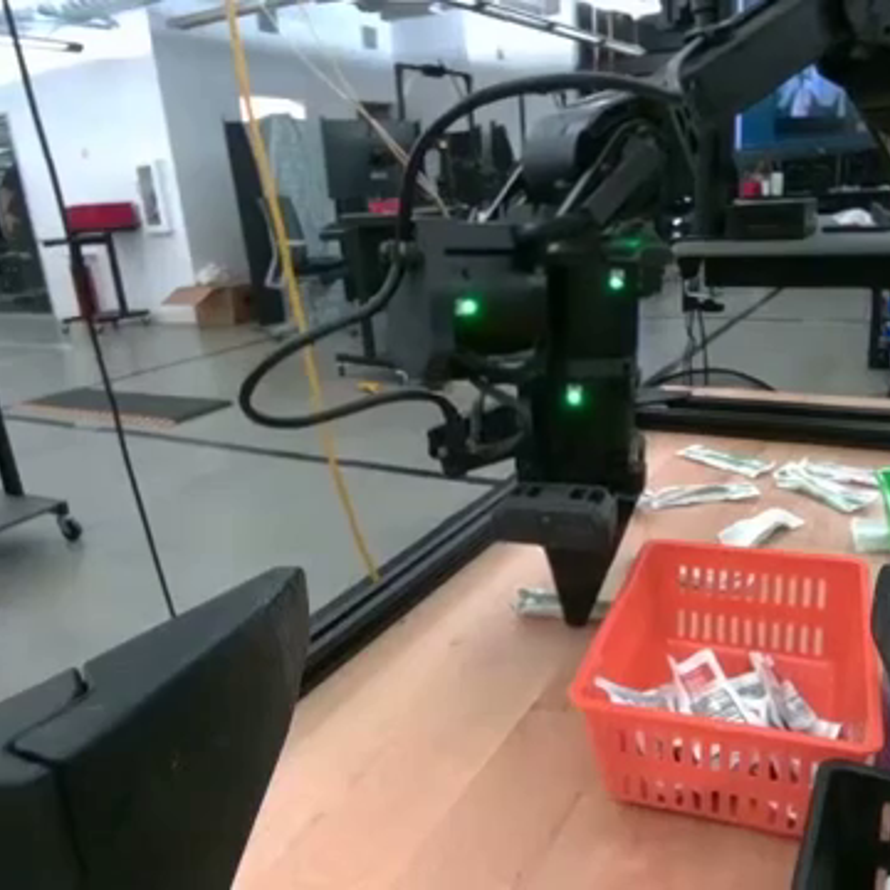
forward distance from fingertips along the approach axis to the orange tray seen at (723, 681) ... 212 mm
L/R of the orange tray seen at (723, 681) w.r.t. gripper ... Right
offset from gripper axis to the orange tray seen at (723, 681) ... Right by 85 mm, then down by 166 mm
